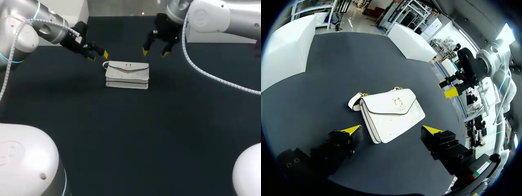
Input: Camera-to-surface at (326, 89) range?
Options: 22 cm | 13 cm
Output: 22 cm
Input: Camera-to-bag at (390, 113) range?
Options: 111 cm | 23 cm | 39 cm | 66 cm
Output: 23 cm
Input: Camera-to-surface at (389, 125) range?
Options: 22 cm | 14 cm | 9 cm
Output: 22 cm
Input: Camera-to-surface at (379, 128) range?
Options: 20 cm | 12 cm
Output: 20 cm
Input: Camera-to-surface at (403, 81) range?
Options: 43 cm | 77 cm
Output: 43 cm
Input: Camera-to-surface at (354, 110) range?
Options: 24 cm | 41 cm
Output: 24 cm
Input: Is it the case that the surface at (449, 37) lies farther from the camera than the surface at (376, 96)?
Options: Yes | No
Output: Yes
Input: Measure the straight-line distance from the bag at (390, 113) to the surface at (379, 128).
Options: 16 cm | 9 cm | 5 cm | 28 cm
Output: 5 cm
